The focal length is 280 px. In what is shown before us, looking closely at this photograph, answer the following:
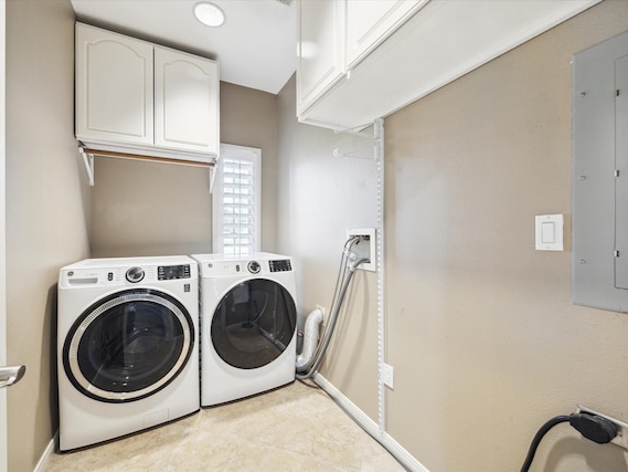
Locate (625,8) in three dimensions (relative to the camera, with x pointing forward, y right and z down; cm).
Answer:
(75, 80, -59)

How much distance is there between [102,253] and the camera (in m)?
2.13

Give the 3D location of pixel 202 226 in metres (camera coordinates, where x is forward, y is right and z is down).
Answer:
(2.53, -1.03, -0.09)

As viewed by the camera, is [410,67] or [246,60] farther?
[246,60]

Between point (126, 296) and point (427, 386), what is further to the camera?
point (126, 296)

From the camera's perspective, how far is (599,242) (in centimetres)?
78

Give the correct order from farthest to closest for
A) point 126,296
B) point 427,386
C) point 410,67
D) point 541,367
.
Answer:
point 126,296
point 427,386
point 410,67
point 541,367

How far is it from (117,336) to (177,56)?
6.41ft

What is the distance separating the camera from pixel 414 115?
135 cm

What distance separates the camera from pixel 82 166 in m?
1.90

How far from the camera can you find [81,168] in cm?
188

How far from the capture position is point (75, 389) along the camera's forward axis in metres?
1.41

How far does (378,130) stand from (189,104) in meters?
1.46

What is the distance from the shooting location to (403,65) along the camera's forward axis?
1.06 m

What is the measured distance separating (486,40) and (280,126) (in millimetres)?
2110

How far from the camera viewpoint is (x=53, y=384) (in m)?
1.46

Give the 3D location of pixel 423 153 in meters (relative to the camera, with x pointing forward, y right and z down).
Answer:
(1.31, 0.50, -0.38)

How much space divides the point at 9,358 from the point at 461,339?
5.91 feet

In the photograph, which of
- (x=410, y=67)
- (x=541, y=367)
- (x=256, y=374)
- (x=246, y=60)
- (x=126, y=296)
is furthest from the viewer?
(x=246, y=60)

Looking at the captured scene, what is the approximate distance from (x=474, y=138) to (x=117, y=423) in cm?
225

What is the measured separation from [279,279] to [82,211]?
57.3 inches

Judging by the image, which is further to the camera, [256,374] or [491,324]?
[256,374]

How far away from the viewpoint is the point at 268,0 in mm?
1711
